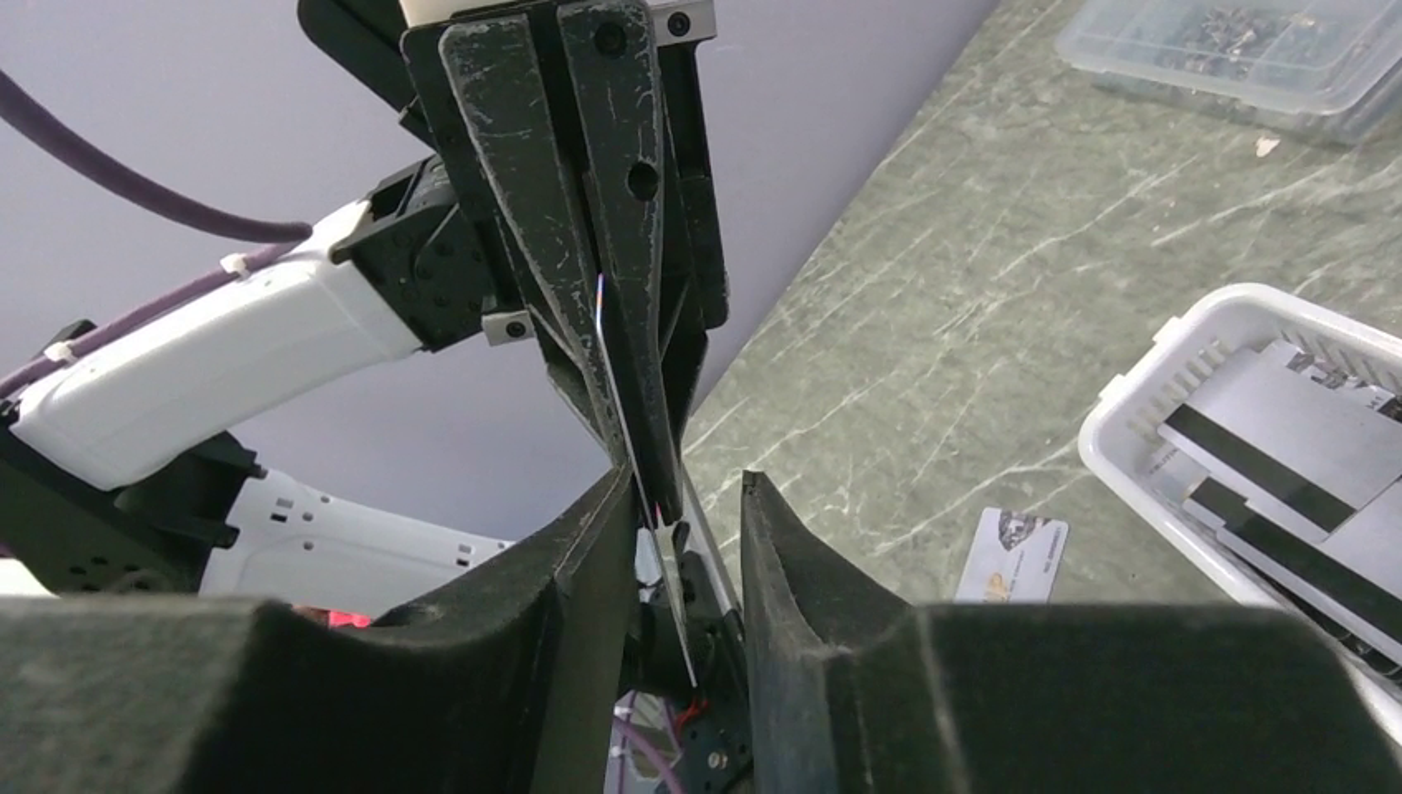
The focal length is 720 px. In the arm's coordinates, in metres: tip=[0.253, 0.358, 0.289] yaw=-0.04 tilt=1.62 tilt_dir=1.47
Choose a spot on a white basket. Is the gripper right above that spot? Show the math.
White basket: pixel (1249, 315)
Where the gripper would land: (1255, 759)
Offset right in the picture ~ 0.090 m
Offset up in the picture ~ 0.155 m
Picture right, in the arm's axes = (cos(yaw), sin(yaw)) = (cos(-0.04), sin(-0.04)) = (0.999, -0.040)
Picture up, in the arm's axes = (-sin(yaw), cos(yaw)) = (0.040, 0.999)
Move = offset right * picture right + offset up * picture up = 0.090 * (0.999, -0.040) + 0.155 * (0.040, 0.999) = (0.096, 0.151) m
Target = tip + move = (0.253, 0.358) + (0.096, 0.151) = (0.349, 0.509) m
Length of the move = sqrt(0.096**2 + 0.151**2) = 0.179 m
Lined up (within 0.02 m)? 0.179 >= 0.02, so no
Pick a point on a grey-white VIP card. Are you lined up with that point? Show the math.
Grey-white VIP card: pixel (1019, 541)
Where the gripper would land: (1255, 759)
Offset right in the picture ~ -0.059 m
Offset up in the picture ~ 0.125 m
Picture right, in the arm's axes = (cos(yaw), sin(yaw)) = (cos(-0.04), sin(-0.04)) = (0.999, -0.040)
Picture up, in the arm's axes = (-sin(yaw), cos(yaw)) = (0.040, 0.999)
Move = offset right * picture right + offset up * picture up = -0.059 * (0.999, -0.040) + 0.125 * (0.040, 0.999) = (-0.054, 0.127) m
Target = tip + move = (0.253, 0.358) + (-0.054, 0.127) = (0.199, 0.485) m
Length of the move = sqrt((-0.054)**2 + 0.127**2) = 0.138 m
Lined up (within 0.02 m)? 0.138 >= 0.02, so no
